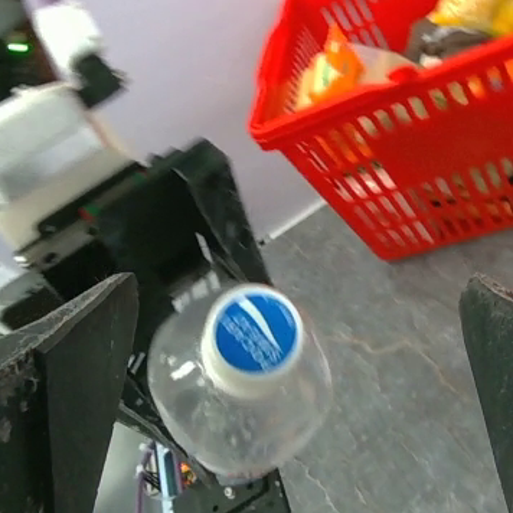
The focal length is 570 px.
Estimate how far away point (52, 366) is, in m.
0.098
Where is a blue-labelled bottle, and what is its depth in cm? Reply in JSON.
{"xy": [239, 373], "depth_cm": 16.2}
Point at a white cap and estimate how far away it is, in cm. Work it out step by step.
Position in the image: (252, 345)
Endpoints: (226, 390), (276, 290)
Size in the image = √((276 - 226)² + (390 - 290)²) = 112 px
True size ≈ 3.4 cm
Depth = focal length · true size / size in the image = 570 · 3.4 / 112 = 17.3 cm
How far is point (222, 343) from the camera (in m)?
0.163
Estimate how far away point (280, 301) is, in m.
0.171
